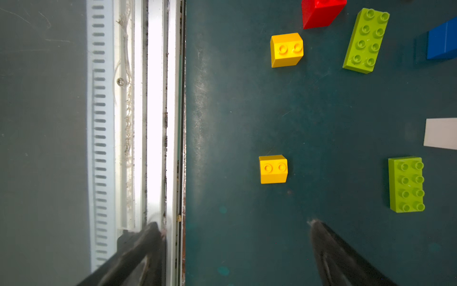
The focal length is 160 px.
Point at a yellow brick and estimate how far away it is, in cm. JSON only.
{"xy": [273, 164], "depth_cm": 19.3}
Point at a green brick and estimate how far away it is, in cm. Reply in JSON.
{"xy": [369, 31], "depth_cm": 18.6}
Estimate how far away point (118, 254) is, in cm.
7.9
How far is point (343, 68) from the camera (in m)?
0.21
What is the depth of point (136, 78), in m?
0.22
